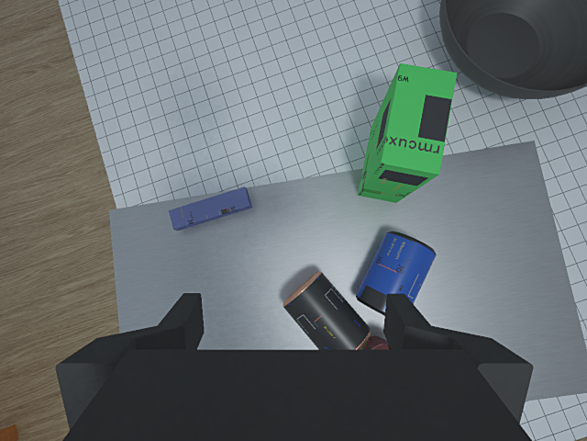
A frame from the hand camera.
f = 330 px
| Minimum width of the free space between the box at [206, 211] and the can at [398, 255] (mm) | 201 millimeters |
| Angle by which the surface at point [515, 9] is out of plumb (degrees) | 58° |
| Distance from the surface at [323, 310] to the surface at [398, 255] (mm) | 124 millimeters |
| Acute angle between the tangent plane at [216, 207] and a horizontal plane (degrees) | 0° |
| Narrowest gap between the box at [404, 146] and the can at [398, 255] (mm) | 50 millimeters |
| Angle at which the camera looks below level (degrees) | 83° |
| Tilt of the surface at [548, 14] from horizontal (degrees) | 35° |
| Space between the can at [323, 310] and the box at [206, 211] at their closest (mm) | 142 millimeters |
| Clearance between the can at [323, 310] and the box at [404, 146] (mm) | 132 millimeters |
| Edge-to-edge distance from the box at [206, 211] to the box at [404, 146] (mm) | 168 millimeters |
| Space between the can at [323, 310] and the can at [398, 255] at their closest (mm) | 12 millimeters |
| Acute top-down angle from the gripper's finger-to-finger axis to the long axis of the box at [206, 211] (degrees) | 17° |
